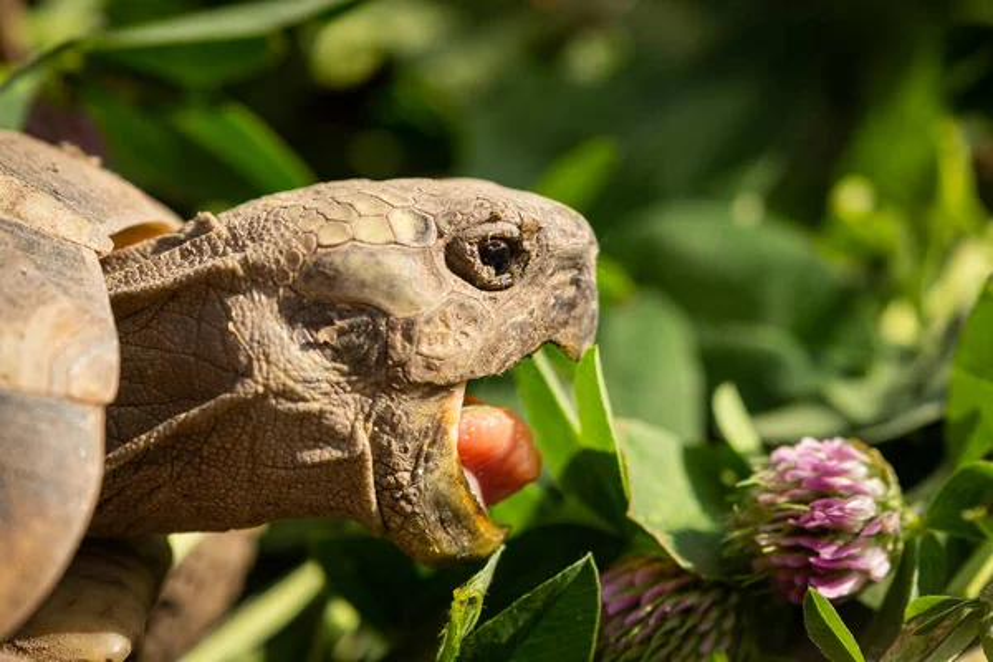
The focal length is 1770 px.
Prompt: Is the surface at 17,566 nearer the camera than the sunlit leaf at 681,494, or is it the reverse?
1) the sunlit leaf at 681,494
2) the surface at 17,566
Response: 2

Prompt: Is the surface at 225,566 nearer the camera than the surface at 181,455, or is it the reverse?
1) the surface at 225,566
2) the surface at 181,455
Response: 2

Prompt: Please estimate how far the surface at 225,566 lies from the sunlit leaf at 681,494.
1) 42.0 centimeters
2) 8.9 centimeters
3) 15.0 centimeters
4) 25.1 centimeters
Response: 2

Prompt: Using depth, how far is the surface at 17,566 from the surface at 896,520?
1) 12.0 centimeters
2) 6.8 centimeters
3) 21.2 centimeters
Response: 1

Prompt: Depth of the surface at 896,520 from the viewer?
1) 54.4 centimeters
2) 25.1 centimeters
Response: 2

